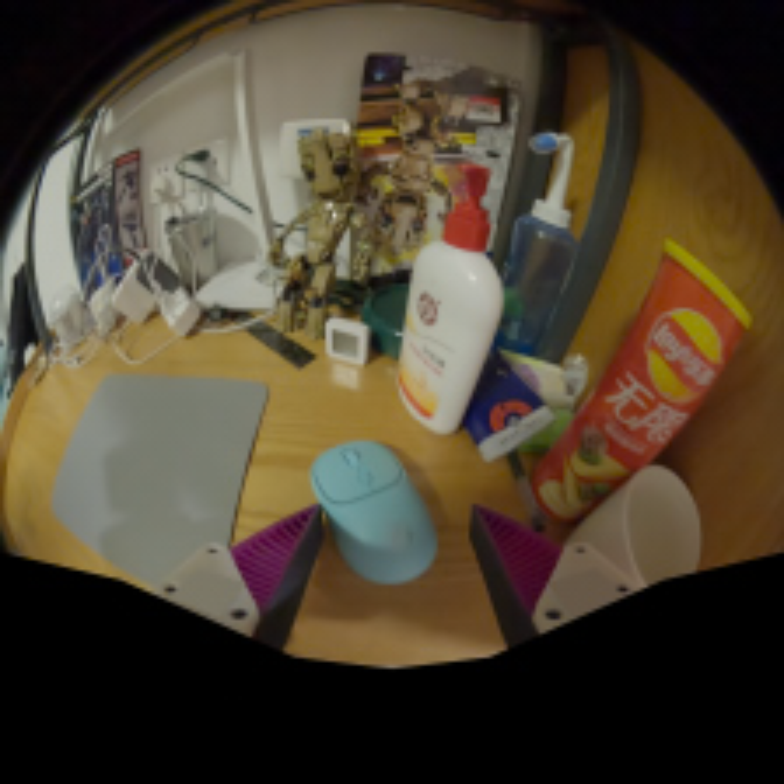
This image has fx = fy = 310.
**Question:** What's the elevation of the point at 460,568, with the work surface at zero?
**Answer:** Its height is 0.0 cm.

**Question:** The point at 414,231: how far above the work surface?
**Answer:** It's 9.8 cm up.

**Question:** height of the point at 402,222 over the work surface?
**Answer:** It's 10.9 cm up.

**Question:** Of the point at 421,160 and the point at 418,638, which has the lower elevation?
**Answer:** The point at 418,638 is lower.

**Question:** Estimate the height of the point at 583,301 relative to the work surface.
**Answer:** Its height is 10.4 cm.

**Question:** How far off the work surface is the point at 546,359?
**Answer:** Its height is 2.1 cm.

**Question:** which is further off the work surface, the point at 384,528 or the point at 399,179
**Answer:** It's the point at 399,179.

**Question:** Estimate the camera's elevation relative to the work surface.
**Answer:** The camera is at 20.7 cm.

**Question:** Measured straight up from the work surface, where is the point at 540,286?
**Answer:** Its height is 10.1 cm.

